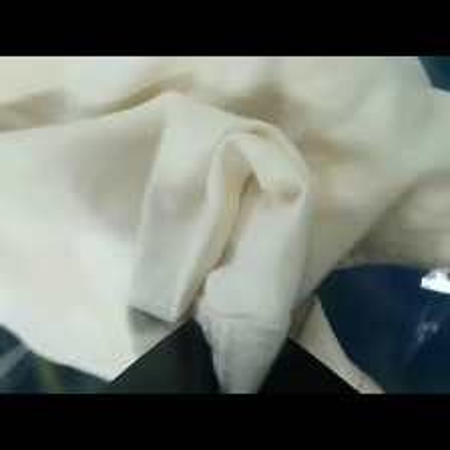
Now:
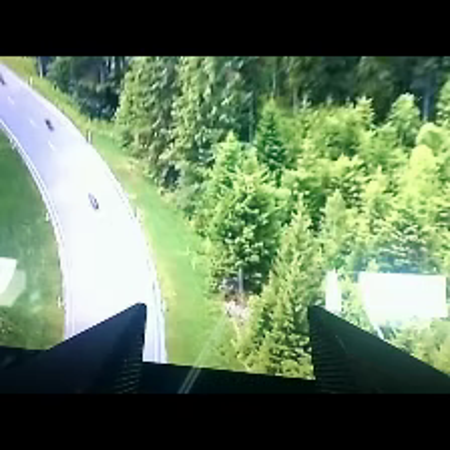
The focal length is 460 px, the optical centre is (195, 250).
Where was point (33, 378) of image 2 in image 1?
on the gripper
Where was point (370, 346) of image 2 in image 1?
on the gripper
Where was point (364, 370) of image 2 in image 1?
on the gripper
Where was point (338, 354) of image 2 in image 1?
on the gripper
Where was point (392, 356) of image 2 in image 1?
on the gripper
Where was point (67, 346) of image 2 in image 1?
on the gripper
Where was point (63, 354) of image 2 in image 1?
on the gripper
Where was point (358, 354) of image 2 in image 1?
on the gripper
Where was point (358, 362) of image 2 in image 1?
on the gripper
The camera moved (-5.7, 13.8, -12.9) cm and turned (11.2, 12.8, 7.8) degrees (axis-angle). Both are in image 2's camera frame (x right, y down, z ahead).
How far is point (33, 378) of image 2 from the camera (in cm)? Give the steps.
In image 1: it moves with the camera, so can't triangulate
Estimated depth ≈ 10.5 cm
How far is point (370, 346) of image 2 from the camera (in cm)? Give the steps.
In image 1: it moves with the camera, so can't triangulate
Estimated depth ≈ 12.6 cm
